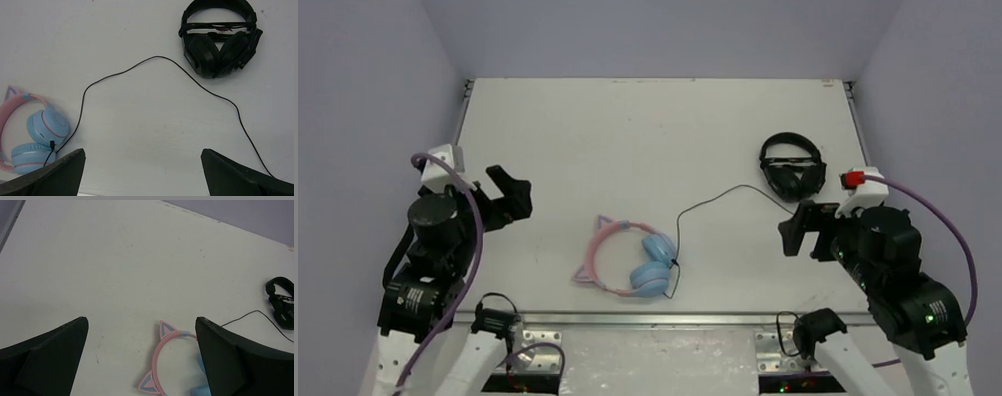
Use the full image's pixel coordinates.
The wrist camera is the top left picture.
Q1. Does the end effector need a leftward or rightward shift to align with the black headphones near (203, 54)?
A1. Right.

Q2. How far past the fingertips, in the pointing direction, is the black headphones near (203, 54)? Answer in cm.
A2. 25.9 centimeters.

